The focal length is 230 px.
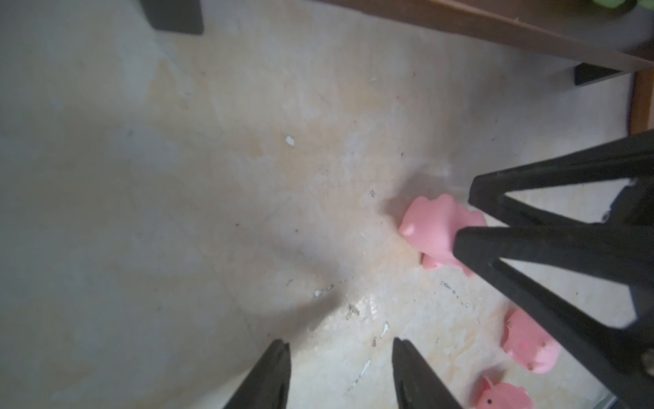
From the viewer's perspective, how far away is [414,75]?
11.6 centimetres

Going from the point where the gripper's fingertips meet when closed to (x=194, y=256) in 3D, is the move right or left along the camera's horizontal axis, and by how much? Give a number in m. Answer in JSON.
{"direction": "left", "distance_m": 0.050}

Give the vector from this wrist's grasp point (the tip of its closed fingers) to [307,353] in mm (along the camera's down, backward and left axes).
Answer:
(10, -11, 12)

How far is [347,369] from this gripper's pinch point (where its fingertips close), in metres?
0.033

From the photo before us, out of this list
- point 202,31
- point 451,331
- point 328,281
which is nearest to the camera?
point 202,31

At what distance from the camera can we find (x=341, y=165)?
104 millimetres

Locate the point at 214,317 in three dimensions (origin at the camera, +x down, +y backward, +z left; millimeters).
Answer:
(37, -87, 45)

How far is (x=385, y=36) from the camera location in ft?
0.351

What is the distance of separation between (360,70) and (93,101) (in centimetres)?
9.5

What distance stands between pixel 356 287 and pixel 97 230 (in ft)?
0.326

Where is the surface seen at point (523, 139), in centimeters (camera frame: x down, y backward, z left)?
(-5.0, -16.4, -13.6)

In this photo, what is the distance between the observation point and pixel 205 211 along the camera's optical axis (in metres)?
0.082

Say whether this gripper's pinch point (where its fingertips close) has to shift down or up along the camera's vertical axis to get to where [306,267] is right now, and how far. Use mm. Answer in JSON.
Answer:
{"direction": "up", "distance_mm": 28}

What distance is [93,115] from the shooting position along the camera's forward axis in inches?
2.63

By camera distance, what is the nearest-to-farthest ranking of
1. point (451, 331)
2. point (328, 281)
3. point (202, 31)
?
point (202, 31), point (328, 281), point (451, 331)

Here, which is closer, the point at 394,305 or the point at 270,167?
the point at 270,167

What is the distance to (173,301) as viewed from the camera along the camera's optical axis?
0.264ft

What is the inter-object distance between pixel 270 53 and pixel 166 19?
0.104 feet

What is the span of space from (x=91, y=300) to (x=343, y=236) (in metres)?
0.090

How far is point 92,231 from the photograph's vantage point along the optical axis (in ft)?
0.228

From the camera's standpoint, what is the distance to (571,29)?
0.323ft

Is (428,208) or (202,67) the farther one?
(428,208)

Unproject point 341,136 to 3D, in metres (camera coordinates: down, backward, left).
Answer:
(-0.032, -0.102, -0.004)

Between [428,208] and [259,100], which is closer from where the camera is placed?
[259,100]

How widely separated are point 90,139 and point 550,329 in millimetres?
161

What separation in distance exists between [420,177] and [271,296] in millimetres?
94

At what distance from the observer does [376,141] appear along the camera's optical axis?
11.0 cm
